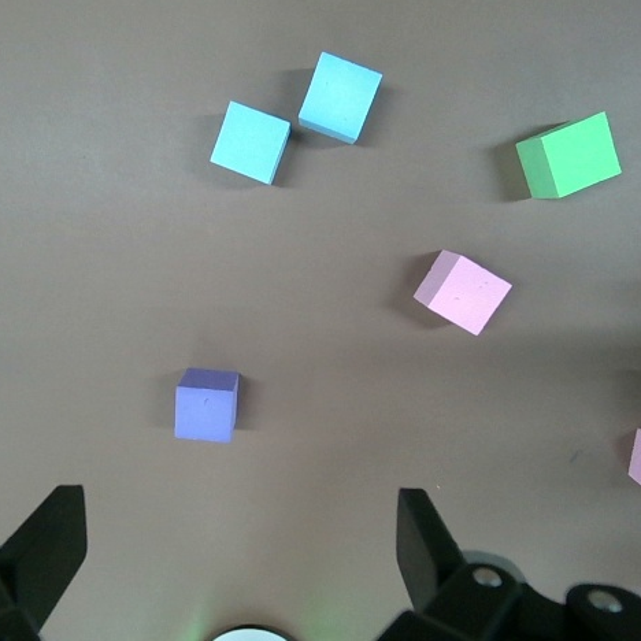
Depth-wise, along the approach, the light blue foam cube seen at <207, 391> lies in front of the fingers by 39.2 cm.
Distance from the claw tips to the pink block seen at <459, 291> is estimated at 41.3 cm.
The off-center distance of the light blue foam cube seen at <207, 391> from the gripper centerline is 6.0 cm left.
